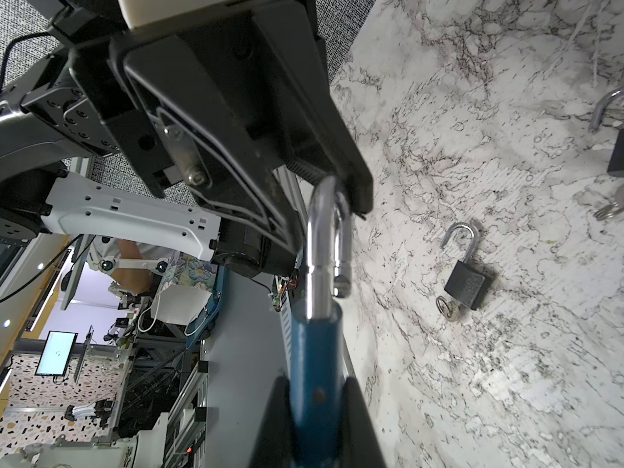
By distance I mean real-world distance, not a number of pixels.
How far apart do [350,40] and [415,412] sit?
64.1cm

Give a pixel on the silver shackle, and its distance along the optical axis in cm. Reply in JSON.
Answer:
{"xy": [323, 233], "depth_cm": 7.5}

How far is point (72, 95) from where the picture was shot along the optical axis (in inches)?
8.34

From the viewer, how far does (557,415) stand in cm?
19.0

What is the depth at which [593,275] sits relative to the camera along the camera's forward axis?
0.621 feet

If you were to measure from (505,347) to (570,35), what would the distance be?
0.24 metres

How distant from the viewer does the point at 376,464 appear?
6.3cm

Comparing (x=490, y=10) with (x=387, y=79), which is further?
(x=387, y=79)

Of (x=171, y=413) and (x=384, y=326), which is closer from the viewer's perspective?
(x=384, y=326)

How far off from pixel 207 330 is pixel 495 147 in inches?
32.62

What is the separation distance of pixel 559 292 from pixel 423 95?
25.7 cm

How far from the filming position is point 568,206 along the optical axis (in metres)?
0.21

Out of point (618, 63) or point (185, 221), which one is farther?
point (185, 221)

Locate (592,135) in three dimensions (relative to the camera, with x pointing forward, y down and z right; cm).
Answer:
(20.6, -6.5, 19.9)

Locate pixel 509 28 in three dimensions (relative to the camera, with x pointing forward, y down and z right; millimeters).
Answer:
(284, -189, 193)

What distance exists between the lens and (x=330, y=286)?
0.07 meters

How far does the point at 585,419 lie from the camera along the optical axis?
0.18 m

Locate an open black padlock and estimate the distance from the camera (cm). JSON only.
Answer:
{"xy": [466, 280], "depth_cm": 25.0}

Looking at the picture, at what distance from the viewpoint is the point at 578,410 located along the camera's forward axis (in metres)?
0.18
